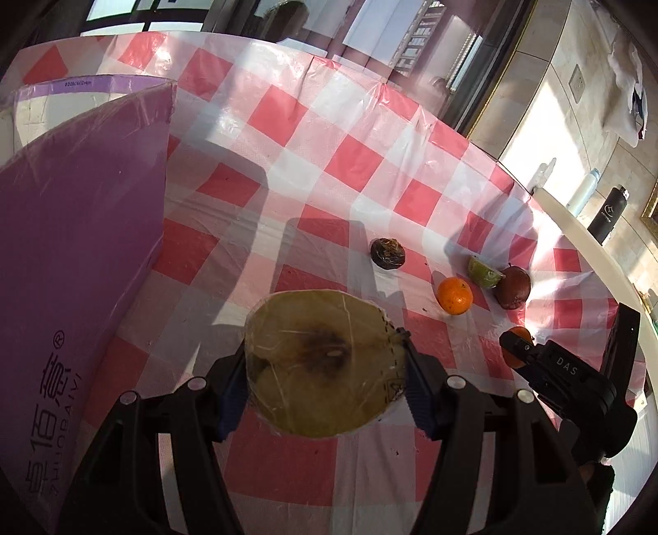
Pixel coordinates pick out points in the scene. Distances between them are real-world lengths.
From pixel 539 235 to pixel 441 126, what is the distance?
27.1 cm

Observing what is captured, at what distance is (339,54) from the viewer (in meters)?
0.42

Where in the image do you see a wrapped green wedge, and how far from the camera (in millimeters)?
(484,272), 316 millimeters

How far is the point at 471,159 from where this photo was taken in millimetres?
290

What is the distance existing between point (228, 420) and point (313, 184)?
0.923 feet

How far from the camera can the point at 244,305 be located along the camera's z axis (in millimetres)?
162

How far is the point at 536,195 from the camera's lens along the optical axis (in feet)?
1.60

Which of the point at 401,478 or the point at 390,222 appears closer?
the point at 401,478

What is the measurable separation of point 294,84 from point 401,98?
0.13m

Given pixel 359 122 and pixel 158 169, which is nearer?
pixel 158 169

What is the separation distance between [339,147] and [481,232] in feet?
0.84

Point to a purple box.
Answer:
(69, 255)

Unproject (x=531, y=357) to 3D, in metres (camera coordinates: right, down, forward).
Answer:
(0.185, 0.078, 0.165)

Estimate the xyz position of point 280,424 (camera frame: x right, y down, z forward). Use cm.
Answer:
(-1.7, 5.4, 7.6)

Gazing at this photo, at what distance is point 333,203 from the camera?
31.3 cm

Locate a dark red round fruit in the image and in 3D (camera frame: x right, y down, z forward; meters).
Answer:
(513, 287), at (0.274, 0.024, 0.304)

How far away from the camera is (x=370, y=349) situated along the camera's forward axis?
0.318 feet

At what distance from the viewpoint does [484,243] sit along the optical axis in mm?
357

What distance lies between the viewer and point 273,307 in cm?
10.2

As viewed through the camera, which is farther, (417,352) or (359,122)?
(359,122)

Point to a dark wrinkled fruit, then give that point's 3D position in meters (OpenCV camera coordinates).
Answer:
(387, 253), at (0.060, -0.018, 0.253)
